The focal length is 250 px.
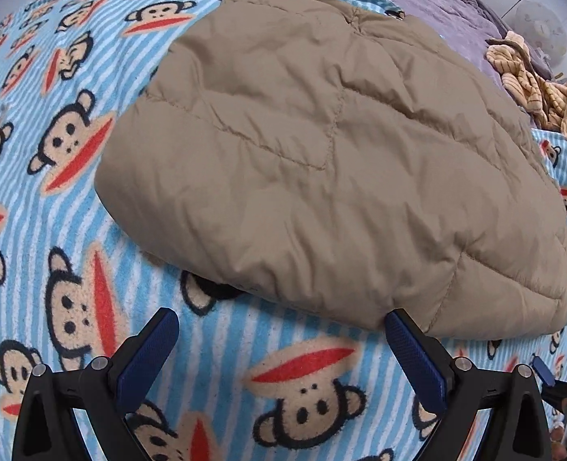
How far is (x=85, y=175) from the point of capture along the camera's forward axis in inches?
5.04

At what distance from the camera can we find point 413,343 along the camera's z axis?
0.079 meters

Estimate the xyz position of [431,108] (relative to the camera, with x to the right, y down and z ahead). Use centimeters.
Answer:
(8.5, -7.1, 11.4)

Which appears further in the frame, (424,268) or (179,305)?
(179,305)

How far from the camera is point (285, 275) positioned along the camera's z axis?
100 millimetres

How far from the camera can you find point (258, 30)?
4.74 inches

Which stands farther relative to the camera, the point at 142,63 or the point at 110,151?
the point at 142,63

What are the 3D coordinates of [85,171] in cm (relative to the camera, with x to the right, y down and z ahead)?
(-13.6, -4.2, 12.9)

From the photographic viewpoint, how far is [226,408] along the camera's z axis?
0.375 feet

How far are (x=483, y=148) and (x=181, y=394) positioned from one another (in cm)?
23.6

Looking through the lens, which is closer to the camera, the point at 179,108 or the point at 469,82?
the point at 179,108

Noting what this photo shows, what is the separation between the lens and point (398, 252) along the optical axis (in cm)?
10.0

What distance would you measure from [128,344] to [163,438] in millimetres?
88

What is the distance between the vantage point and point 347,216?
0.330 feet

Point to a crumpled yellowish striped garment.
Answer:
(542,87)

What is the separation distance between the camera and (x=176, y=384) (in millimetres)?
112

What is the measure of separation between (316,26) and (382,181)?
0.409ft

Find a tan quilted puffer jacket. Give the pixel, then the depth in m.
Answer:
(331, 163), 0.110 m

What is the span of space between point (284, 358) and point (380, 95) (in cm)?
15.8
